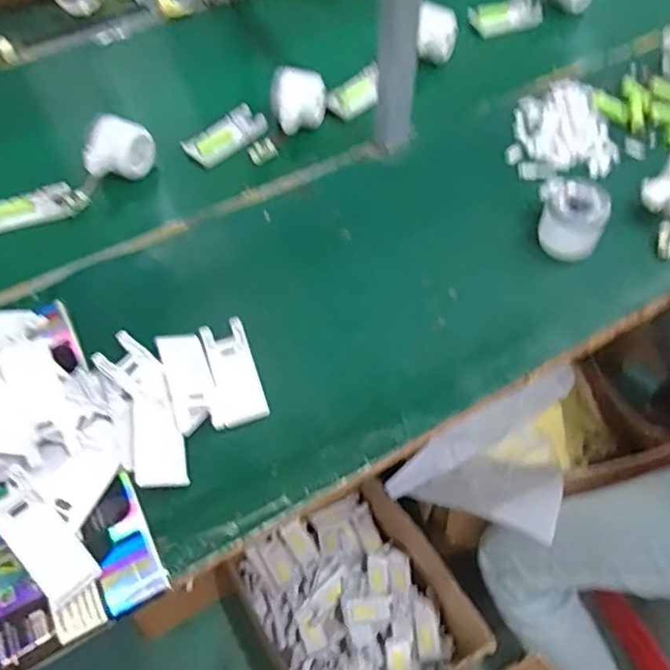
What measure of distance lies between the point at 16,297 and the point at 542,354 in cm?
52.0

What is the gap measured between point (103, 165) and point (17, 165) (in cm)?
42.0

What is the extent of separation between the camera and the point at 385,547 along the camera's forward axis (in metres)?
1.092

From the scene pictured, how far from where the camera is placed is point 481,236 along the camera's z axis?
0.670m

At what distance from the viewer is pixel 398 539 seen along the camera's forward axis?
1.102m

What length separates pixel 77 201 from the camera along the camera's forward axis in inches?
27.97

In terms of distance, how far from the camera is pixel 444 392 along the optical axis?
556mm

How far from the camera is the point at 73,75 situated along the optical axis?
0.945 metres

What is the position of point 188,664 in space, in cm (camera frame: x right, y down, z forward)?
(-25.4, 57.1, 108.8)

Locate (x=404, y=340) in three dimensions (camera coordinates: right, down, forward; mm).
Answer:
(65, 5, 587)

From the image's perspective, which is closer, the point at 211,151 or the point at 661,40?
the point at 211,151

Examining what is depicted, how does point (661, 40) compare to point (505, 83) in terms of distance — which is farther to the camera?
point (505, 83)

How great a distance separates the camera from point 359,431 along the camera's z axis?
21.16 inches

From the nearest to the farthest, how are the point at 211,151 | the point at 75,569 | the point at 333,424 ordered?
1. the point at 75,569
2. the point at 333,424
3. the point at 211,151

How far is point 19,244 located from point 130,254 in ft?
2.026

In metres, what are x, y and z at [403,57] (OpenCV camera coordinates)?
(0.070, -0.283, 0.640)

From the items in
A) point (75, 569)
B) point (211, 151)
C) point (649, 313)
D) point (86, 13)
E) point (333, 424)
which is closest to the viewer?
point (75, 569)

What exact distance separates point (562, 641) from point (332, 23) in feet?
3.378

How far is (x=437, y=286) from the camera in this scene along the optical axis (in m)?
0.621

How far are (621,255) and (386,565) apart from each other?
64.9cm

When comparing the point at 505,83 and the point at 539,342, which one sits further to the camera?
the point at 505,83

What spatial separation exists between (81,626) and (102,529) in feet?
0.238

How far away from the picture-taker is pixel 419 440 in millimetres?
537
